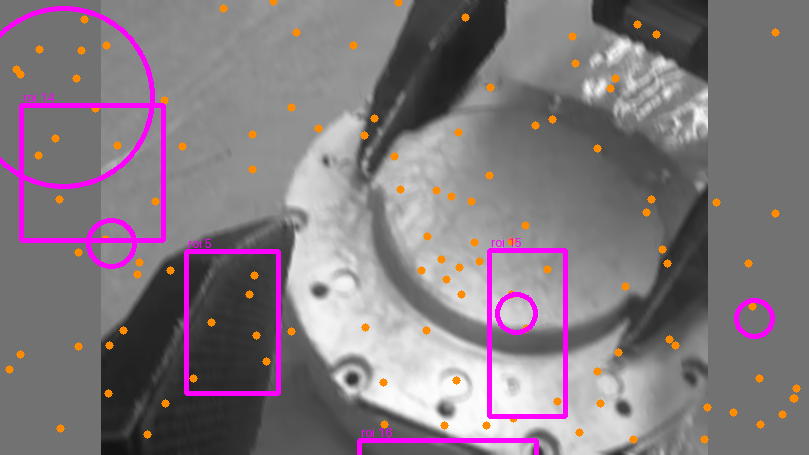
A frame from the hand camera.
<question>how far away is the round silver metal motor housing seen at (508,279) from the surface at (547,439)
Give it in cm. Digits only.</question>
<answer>2.8</answer>
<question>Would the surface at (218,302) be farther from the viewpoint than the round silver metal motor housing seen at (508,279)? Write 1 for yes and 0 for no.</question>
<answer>0</answer>
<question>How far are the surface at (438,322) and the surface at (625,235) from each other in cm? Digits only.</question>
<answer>4.0</answer>
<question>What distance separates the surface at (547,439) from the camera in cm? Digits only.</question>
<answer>11.3</answer>
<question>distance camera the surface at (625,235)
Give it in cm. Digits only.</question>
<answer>12.7</answer>
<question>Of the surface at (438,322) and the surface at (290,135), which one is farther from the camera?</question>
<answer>surface at (290,135)</answer>
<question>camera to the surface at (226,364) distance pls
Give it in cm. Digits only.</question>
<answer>7.9</answer>
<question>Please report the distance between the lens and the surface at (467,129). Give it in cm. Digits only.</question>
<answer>14.0</answer>
